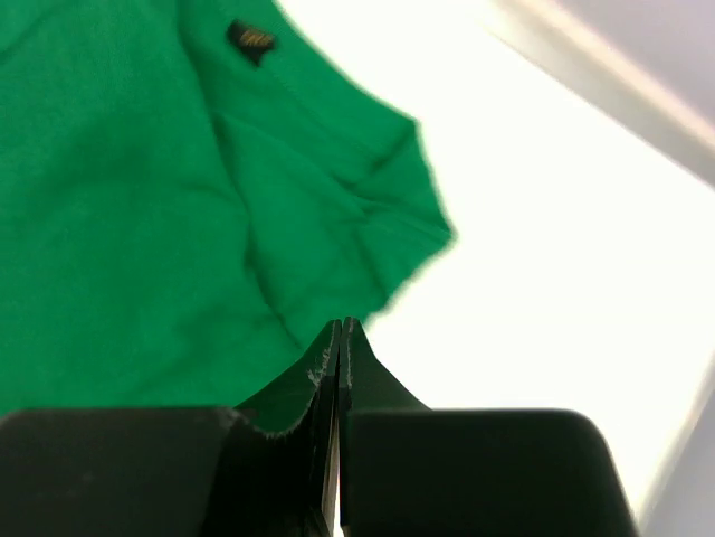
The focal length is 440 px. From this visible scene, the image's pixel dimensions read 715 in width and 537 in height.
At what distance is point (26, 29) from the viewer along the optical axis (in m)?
0.16

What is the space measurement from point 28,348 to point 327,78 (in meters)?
0.17

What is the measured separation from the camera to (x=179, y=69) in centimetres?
17.2

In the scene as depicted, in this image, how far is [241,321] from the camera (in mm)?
202

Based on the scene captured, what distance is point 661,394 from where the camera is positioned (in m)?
0.29

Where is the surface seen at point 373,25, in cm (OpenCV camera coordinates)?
(0.6, -11.0, 19.6)

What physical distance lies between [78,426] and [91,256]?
0.17 meters

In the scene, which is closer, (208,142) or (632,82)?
(208,142)

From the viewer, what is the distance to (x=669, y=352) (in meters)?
0.29

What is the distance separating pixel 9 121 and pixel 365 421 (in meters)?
0.19

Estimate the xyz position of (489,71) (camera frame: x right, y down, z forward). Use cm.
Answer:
(6.4, -9.9, 21.6)

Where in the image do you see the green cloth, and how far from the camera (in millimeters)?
(134,224), 182 millimeters

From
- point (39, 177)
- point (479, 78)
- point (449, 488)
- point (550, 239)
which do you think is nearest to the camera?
point (449, 488)

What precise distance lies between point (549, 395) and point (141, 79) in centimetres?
26.5

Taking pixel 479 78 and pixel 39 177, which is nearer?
pixel 39 177

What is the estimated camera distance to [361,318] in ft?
0.72

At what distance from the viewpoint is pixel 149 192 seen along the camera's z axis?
181 mm

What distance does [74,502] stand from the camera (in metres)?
0.03
